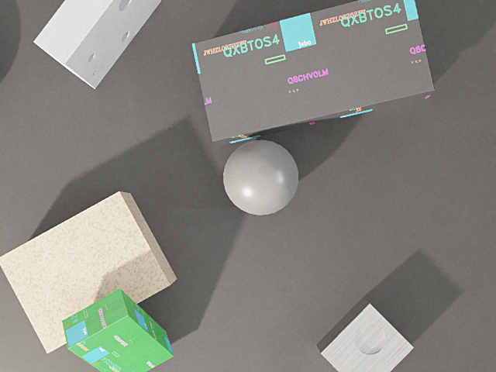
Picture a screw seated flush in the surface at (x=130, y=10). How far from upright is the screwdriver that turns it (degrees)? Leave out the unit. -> 90
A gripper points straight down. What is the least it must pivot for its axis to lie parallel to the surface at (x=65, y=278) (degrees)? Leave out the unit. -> 90
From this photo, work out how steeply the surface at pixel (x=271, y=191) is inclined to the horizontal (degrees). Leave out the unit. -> 29
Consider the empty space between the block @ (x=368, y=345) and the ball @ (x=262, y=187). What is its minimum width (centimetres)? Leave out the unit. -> 11
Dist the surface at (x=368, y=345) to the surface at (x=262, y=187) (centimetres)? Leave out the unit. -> 17
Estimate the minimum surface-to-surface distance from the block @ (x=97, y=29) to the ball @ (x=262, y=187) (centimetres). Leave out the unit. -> 14
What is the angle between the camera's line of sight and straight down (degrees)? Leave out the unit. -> 3
